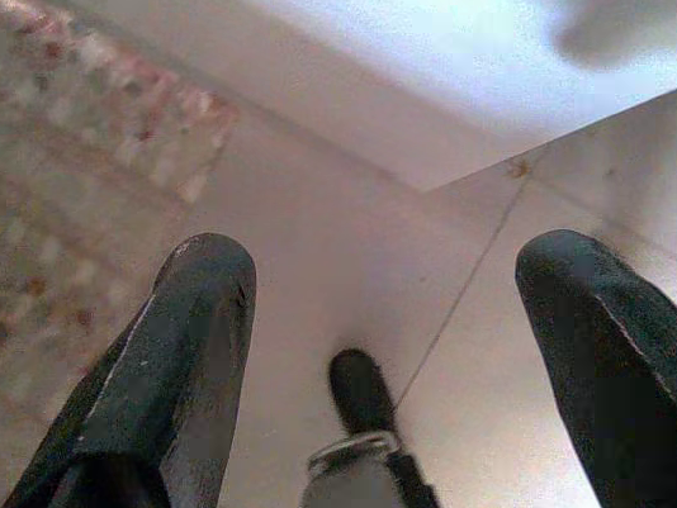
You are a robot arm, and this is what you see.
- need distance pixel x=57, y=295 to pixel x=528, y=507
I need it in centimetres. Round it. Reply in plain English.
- The Euclidean distance from pixel x=57, y=295 to pixel x=528, y=507 measures 65 centimetres.
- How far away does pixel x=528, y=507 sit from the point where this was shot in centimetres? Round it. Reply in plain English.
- Pixel x=528, y=507 sits 67 centimetres from the camera.
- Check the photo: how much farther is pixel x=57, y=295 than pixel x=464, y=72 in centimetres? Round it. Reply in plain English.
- Seen from the camera, pixel x=57, y=295 lies further off than pixel x=464, y=72 by about 44 centimetres.
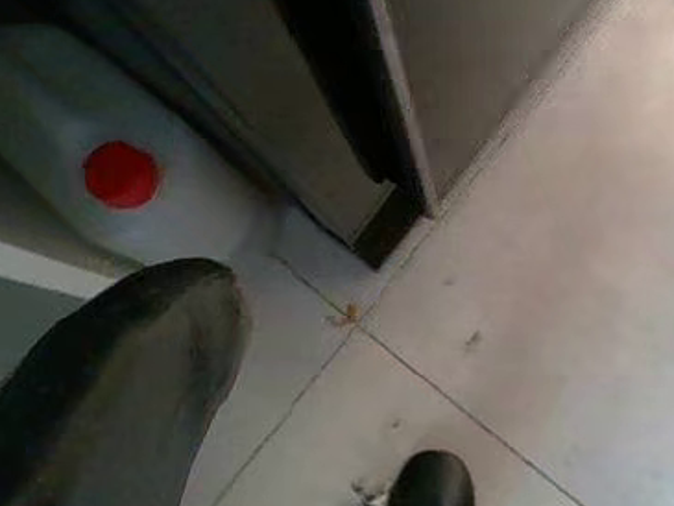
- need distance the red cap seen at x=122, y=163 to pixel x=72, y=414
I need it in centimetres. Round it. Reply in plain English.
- The Euclidean distance from the red cap seen at x=122, y=163 to pixel x=72, y=414 measures 45 centimetres.
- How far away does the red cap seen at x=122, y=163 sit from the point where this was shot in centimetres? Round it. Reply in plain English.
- The red cap seen at x=122, y=163 sits 50 centimetres from the camera.
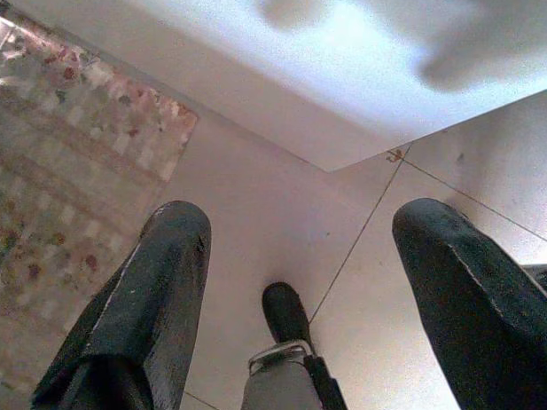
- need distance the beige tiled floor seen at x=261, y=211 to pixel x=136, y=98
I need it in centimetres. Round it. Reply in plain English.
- The Euclidean distance from the beige tiled floor seen at x=261, y=211 to pixel x=136, y=98 measures 30 centimetres.
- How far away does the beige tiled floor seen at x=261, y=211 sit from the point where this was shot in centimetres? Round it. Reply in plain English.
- The beige tiled floor seen at x=261, y=211 sits 65 centimetres from the camera.
